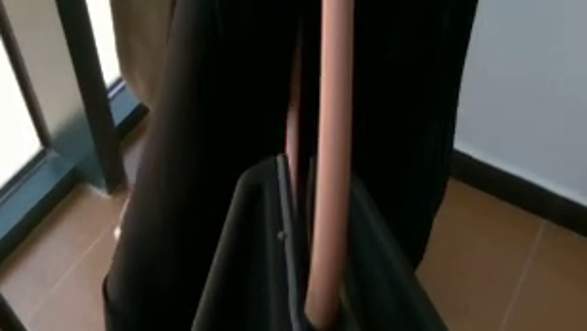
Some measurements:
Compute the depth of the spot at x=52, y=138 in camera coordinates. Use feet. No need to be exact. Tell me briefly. The camera is separated from the spot at x=52, y=138 by 4 feet.
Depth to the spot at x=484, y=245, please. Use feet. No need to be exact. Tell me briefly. Measured from the camera, the spot at x=484, y=245 is 5 feet away.
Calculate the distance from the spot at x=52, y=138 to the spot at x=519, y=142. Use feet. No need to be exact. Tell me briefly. The spot at x=52, y=138 and the spot at x=519, y=142 sit about 3 feet from each other.
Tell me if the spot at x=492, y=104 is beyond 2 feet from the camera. yes
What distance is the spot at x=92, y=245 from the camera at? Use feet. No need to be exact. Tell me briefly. The camera sees the spot at x=92, y=245 at a depth of 4 feet.
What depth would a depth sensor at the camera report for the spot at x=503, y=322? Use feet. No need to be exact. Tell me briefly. In this image, the depth of the spot at x=503, y=322 is roughly 4 feet.
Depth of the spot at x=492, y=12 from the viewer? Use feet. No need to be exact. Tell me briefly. The spot at x=492, y=12 sits 4 feet from the camera.
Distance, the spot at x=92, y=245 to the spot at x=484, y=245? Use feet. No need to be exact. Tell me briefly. The distance separating the spot at x=92, y=245 and the spot at x=484, y=245 is roughly 3 feet.
